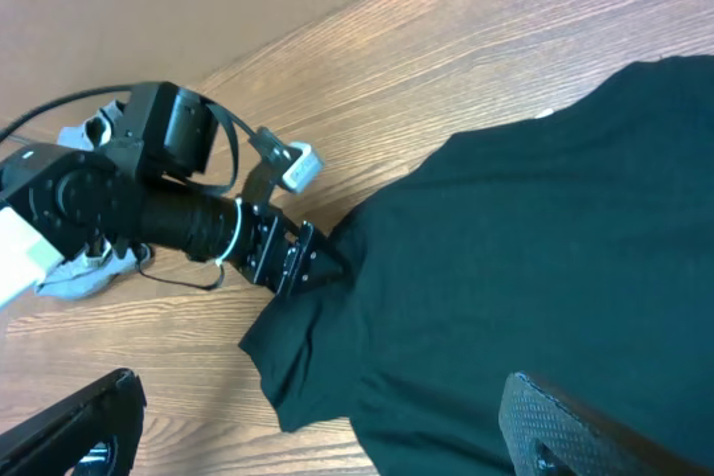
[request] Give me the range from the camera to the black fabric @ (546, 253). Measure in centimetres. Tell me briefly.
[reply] Roughly 36.5 cm from the viewpoint.
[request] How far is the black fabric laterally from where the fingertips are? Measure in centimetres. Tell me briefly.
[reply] For the black fabric: 19.1 cm right.
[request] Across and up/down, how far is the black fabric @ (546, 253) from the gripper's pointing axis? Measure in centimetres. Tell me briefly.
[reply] Move 19.1 cm right and 9.3 cm down.
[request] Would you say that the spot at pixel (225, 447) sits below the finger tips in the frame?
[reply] Yes.
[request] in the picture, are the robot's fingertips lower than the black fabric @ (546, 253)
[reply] Yes.
